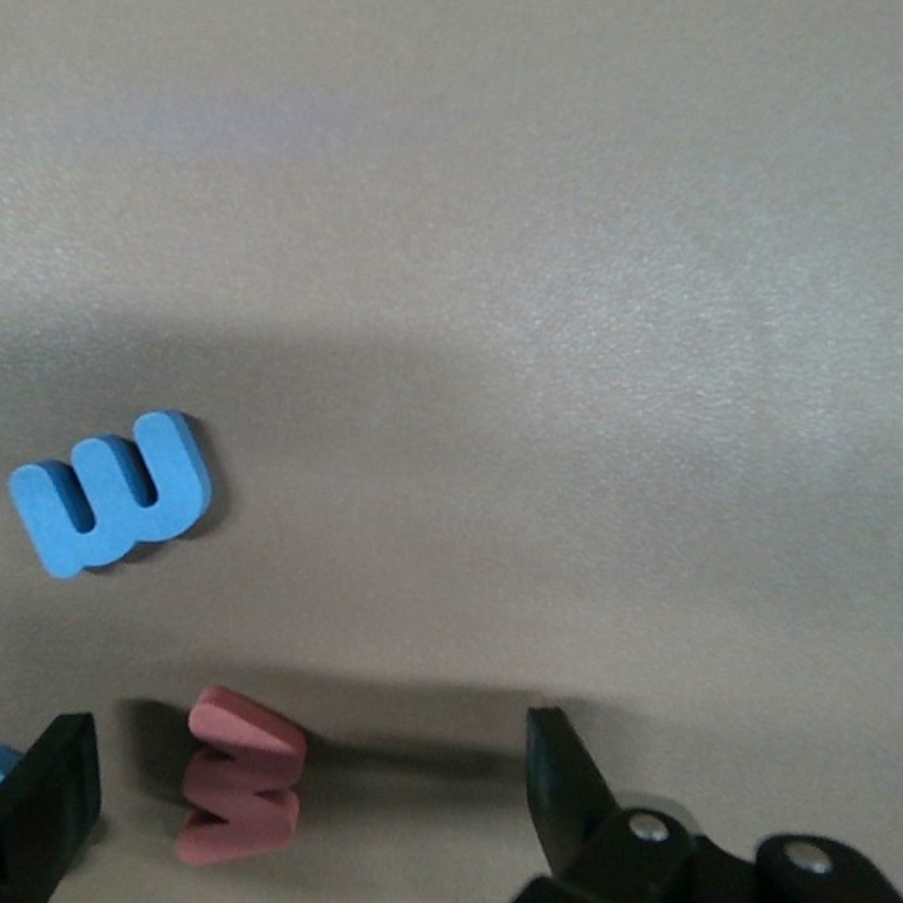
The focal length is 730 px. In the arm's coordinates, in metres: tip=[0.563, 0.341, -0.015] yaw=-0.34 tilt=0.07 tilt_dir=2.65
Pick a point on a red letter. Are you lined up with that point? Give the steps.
Red letter: at (241, 776)
Going straight down, the gripper lands at: (313, 719)
Gap right in the image ≈ -0.013 m
Gap up in the image ≈ -0.003 m
Image right, in the arm's axes = (cos(yaw), sin(yaw)) = (cos(-0.34), sin(-0.34)) = (0.943, -0.333)
Image up, in the arm's axes = (-sin(yaw), cos(yaw)) = (0.333, 0.943)
Move = gap right × image right + gap up × image up = -0.013 × (0.943, -0.333) + (-0.003) × (0.333, 0.943) = (-0.013, 0.002) m
Goal = tip + move = (0.563, 0.341) + (-0.013, 0.002) = (0.550, 0.343) m
Distance to move = √((-0.013)² + 0.002²) = 0.013 m
Lined up (within 0.02 m)? 0.013 < 0.02, so yes
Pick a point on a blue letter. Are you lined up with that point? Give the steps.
Blue letter: at (115, 493)
Going straight down, the gripper lands at: (313, 719)
Gap right in the image ≈ -0.035 m
Gap up in the image ≈ 0.055 m
Image right, in the arm's axes = (cos(yaw), sin(yaw)) = (cos(-0.34), sin(-0.34)) = (0.943, -0.333)
Image up, in the arm's axes = (-sin(yaw), cos(yaw)) = (0.333, 0.943)
Move = gap right × image right + gap up × image up = -0.035 × (0.943, -0.333) + 0.055 × (0.333, 0.943) = (-0.015, 0.064) m
Goal = tip + move = (0.563, 0.341) + (-0.015, 0.064) = (0.548, 0.405) m
Distance to move = √((-0.015)² + 0.064²) = 0.066 m
Lined up (within 0.02 m)? 0.066 ≥ 0.02, so no
